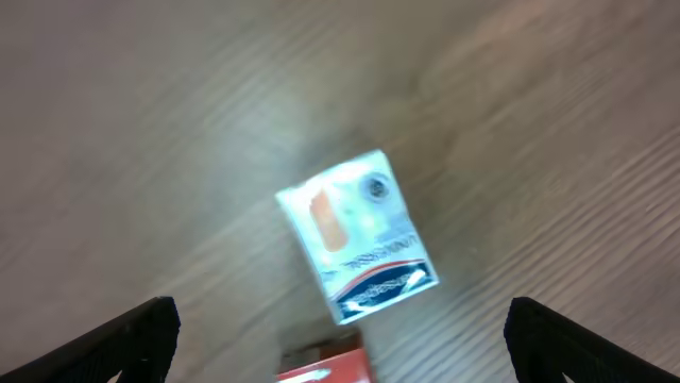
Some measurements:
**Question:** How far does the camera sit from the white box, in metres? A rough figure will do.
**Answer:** 0.25

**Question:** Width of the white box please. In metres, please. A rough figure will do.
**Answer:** 0.08

